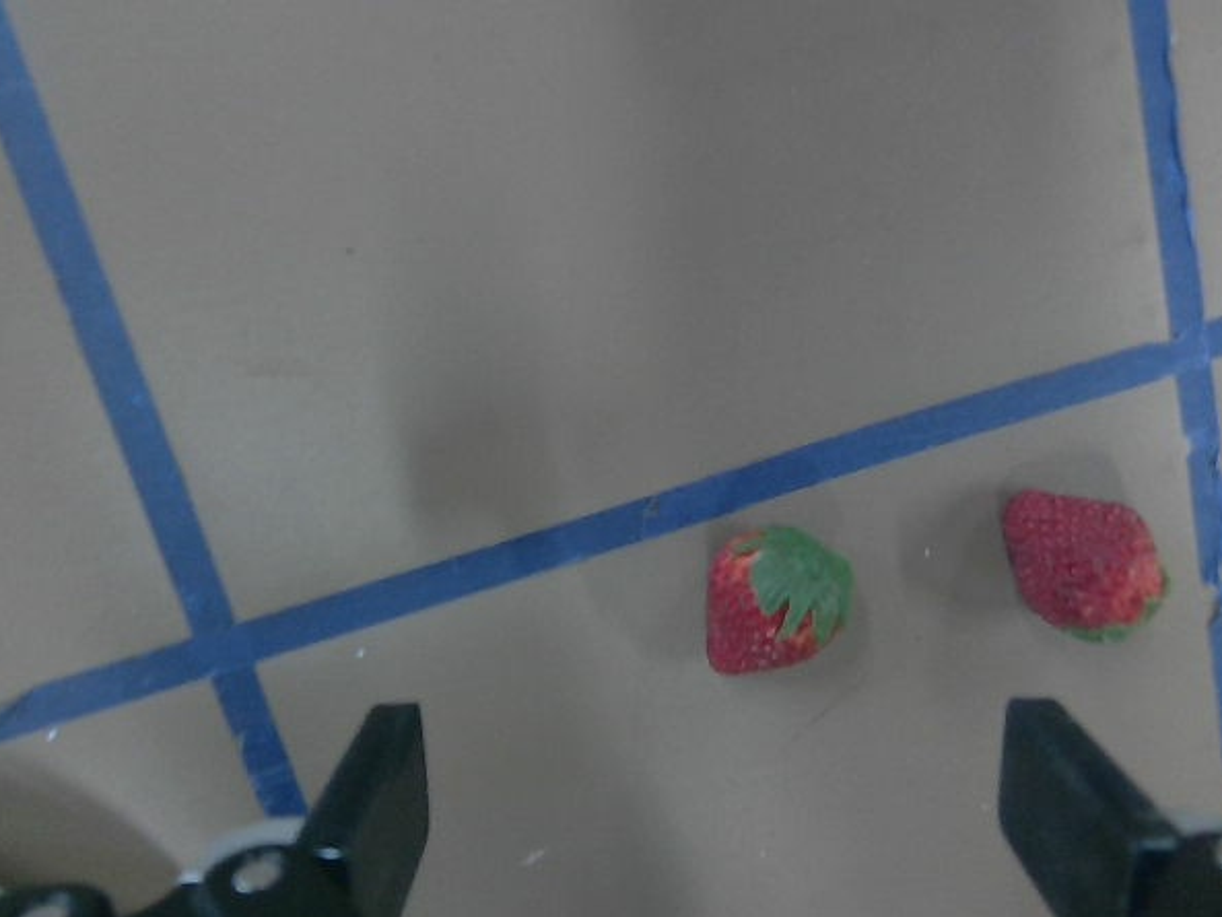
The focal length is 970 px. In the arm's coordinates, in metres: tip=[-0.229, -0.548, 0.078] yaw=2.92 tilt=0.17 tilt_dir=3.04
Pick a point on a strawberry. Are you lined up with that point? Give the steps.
Strawberry: at (779, 588)
Where the gripper would land: (648, 604)
Error right in the image ≈ 0.023 m
Error up in the image ≈ 0.010 m
Image right, in the arm's axes = (cos(yaw), sin(yaw)) = (cos(2.92), sin(2.92)) = (-0.976, 0.220)
Image up, in the arm's axes = (-sin(yaw), cos(yaw)) = (-0.220, -0.976)
Move = error right · image right + error up · image up = 0.023 · (-0.976, 0.220) + 0.010 · (-0.220, -0.976) = (-0.025, -0.005) m
Target = tip + move = (-0.229, -0.548) + (-0.025, -0.005) = (-0.254, -0.553) m
Distance to move = √((-0.025)² + (-0.005)²) = 0.025 m
Lined up (within 0.02 m)? 0.025 ≥ 0.02, so no
